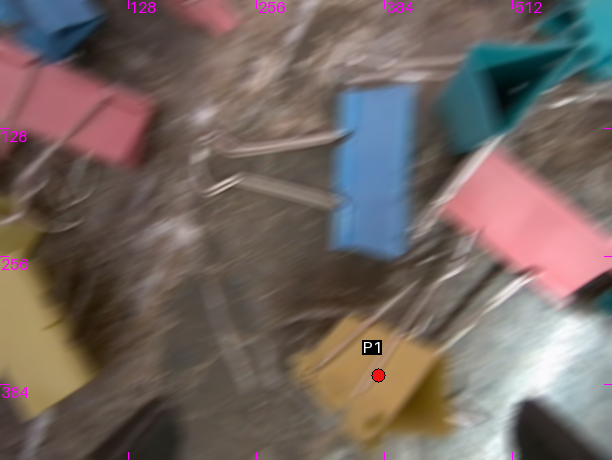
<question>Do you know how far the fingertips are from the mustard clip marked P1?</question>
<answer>about 2.1 centimetres</answer>
